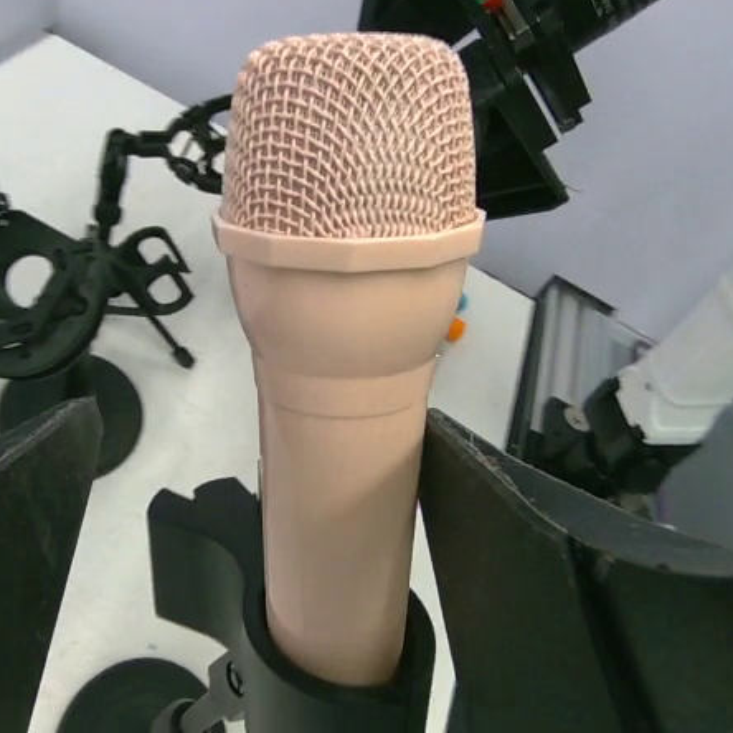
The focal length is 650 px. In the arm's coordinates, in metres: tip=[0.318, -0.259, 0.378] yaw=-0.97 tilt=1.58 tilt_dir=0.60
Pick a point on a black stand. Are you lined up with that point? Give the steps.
Black stand: pixel (205, 539)
Spot straight below the gripper: (252, 418)
Offset right in the picture ≈ 0.004 m
Offset up in the picture ≈ -0.001 m
Picture right, in the arm's axes = (cos(yaw), sin(yaw)) = (cos(-0.97), sin(-0.97)) = (0.565, -0.825)
Picture up, in the arm's axes = (-sin(yaw), cos(yaw)) = (0.825, 0.565)
Move = offset right × picture right + offset up × picture up = 0.004 × (0.565, -0.825) + (-0.001) × (0.825, 0.565) = (0.001, -0.004) m
Target = tip + move = (0.318, -0.259) + (0.001, -0.004) = (0.319, -0.263) m
Distance to move = √(0.001² + (-0.004)²) = 0.004 m
Lined up (within 0.02 m)? 0.004 < 0.02, so yes
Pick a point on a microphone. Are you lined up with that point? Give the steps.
Microphone: pixel (349, 225)
Spot straight below the gripper: (252, 418)
Offset right in the picture ≈ -0.002 m
Offset up in the picture ≈ -0.002 m
Picture right, in the arm's axes = (cos(yaw), sin(yaw)) = (cos(-0.97), sin(-0.97)) = (0.565, -0.825)
Picture up, in the arm's axes = (-sin(yaw), cos(yaw)) = (0.825, 0.565)
Move = offset right × picture right + offset up × picture up = -0.002 × (0.565, -0.825) + (-0.002) × (0.825, 0.565) = (-0.003, 0.001) m
Target = tip + move = (0.318, -0.259) + (-0.003, 0.001) = (0.315, -0.258) m
Distance to move = √((-0.003)² + 0.001²) = 0.003 m
Lined up (within 0.02 m)? 0.003 < 0.02, so yes
